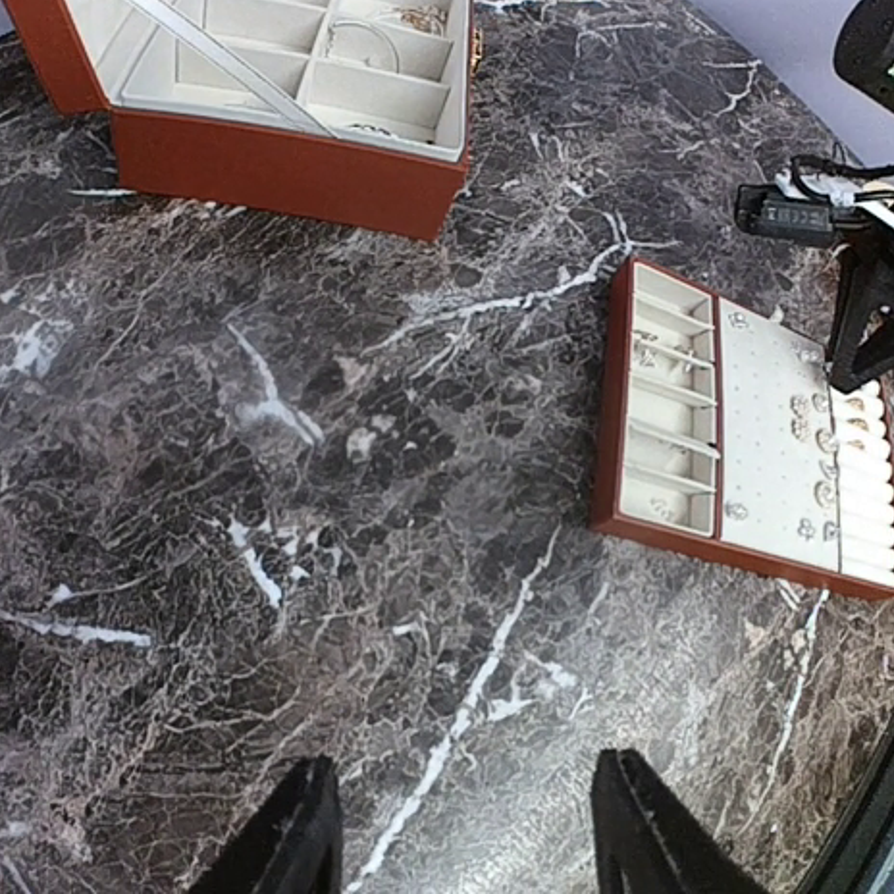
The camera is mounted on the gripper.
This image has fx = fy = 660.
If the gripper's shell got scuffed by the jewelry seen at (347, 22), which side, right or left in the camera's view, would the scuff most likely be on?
Left

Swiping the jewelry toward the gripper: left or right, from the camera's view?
Right

